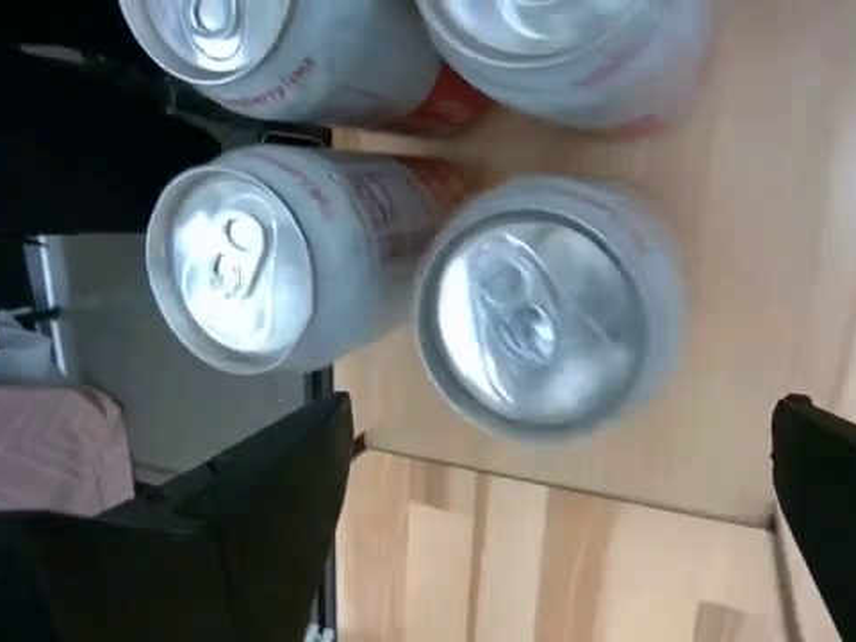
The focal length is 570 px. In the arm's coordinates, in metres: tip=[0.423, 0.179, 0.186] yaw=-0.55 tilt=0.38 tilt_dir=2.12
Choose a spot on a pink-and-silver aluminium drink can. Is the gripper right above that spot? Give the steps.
Pink-and-silver aluminium drink can: at (298, 61)
Spot straight below the gripper: (589, 391)
Gap right in the picture ~ -0.073 m
Gap up in the picture ~ 0.075 m
Picture right, in the arm's axes = (cos(yaw), sin(yaw)) = (cos(-0.55), sin(-0.55)) = (0.853, -0.523)
Picture up, in the arm's axes = (-sin(yaw), cos(yaw)) = (0.523, 0.853)
Move = gap right * picture right + gap up * picture up = -0.073 * (0.853, -0.523) + 0.075 * (0.523, 0.853) = (-0.023, 0.102) m
Target = tip + move = (0.423, 0.179) + (-0.023, 0.102) = (0.400, 0.281) m
Distance to move = sqrt((-0.023)**2 + 0.102**2) = 0.105 m
Lined up (within 0.02 m)? 0.105 >= 0.02, so no
